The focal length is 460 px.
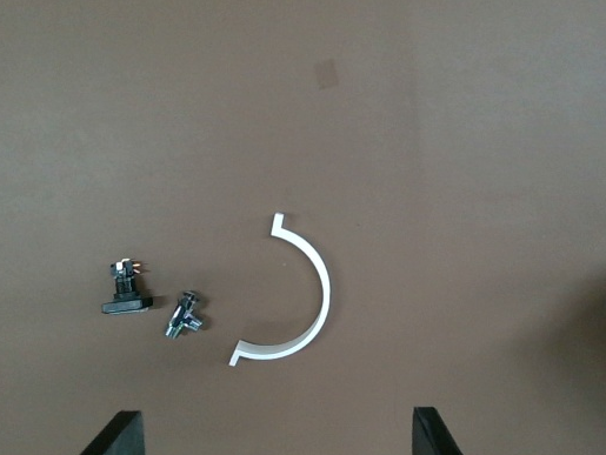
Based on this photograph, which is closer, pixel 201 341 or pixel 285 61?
pixel 285 61

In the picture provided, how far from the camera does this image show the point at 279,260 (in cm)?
54.9

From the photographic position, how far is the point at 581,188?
51.5 cm

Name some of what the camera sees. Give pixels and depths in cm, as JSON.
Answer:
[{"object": "white curved strip", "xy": [324, 296], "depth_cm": 54.1}]

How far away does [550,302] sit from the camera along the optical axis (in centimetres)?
53.4

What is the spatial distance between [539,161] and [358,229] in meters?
0.219

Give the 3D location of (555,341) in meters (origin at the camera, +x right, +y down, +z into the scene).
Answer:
(0.307, 0.138, 0.539)

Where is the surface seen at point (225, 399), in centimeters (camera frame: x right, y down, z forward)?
(-10.0, 22.0, 57.6)

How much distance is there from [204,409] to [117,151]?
340 millimetres

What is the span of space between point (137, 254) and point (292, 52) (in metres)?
0.301

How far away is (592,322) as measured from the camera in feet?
1.749

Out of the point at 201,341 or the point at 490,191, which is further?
the point at 201,341

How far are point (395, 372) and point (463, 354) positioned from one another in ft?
0.278

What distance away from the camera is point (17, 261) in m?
0.569

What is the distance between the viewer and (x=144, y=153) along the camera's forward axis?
0.542 meters

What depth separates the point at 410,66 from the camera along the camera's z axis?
51.1 cm

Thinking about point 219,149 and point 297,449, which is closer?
point 219,149

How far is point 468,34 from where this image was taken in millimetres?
502
